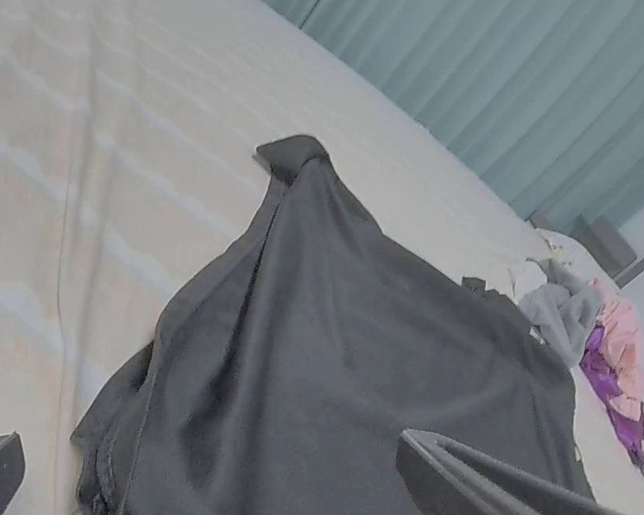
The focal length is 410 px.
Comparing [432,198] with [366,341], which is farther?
[432,198]

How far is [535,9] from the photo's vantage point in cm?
140.5

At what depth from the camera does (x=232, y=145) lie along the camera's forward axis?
0.372 m

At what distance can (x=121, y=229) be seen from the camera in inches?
8.54

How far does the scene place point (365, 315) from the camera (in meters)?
0.333

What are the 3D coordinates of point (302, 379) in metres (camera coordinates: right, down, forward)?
(-0.010, 0.071, 0.236)

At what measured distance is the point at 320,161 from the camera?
41.0 centimetres

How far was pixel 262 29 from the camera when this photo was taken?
87.3 cm

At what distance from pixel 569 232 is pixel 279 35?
1693mm

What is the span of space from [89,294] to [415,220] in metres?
0.483

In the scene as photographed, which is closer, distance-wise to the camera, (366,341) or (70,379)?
(70,379)

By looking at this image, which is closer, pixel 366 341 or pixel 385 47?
pixel 366 341

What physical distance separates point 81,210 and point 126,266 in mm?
43

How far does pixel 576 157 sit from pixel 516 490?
203.7 cm

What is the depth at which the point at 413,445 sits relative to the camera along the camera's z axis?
0.289 ft

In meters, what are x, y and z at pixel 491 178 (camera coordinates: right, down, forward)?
(0.760, -0.339, 1.807)

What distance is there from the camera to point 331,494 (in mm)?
199

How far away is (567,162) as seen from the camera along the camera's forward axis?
173.4cm

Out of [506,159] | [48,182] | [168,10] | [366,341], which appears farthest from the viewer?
[506,159]

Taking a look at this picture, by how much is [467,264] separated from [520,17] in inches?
53.28

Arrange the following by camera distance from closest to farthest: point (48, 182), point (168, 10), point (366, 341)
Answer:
1. point (48, 182)
2. point (366, 341)
3. point (168, 10)

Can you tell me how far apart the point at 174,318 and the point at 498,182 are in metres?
1.869

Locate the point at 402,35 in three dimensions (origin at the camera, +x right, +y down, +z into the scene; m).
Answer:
(0.348, -0.857, 1.516)
